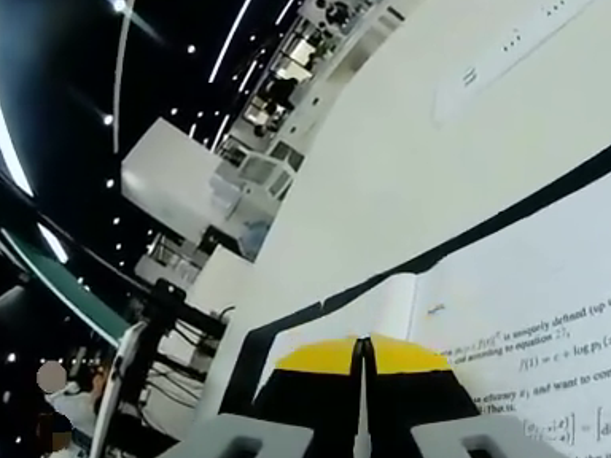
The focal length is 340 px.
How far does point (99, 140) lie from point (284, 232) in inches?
166.78

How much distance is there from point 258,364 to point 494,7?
0.400 metres

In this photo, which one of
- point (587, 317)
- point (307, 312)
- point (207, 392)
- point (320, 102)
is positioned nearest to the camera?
point (587, 317)

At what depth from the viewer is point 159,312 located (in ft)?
1.688

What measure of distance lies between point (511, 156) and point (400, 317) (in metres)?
0.087

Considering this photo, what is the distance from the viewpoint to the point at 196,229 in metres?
4.417

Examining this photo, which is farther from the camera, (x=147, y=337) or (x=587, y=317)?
(x=147, y=337)

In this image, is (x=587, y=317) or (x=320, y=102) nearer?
(x=587, y=317)

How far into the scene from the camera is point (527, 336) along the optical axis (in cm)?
7.3

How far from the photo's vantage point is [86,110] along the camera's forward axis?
3073mm

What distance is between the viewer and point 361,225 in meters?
0.248

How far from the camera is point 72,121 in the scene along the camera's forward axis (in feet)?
9.714

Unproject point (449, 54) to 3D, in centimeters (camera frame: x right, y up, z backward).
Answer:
(13.4, 16.5, -26.8)

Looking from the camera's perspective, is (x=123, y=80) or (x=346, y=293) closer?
(x=346, y=293)

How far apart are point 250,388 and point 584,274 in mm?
278

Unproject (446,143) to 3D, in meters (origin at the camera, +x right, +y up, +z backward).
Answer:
(0.087, 0.052, -0.191)

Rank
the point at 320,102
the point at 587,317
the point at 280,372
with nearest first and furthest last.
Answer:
the point at 587,317 → the point at 280,372 → the point at 320,102

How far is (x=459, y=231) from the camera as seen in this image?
0.459 feet

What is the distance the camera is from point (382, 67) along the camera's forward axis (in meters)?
0.544

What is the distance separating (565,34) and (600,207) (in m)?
0.125

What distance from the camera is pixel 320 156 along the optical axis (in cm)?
57.5

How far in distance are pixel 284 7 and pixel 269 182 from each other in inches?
146.00

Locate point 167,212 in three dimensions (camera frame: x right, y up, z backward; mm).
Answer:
(-1911, 190, -4388)
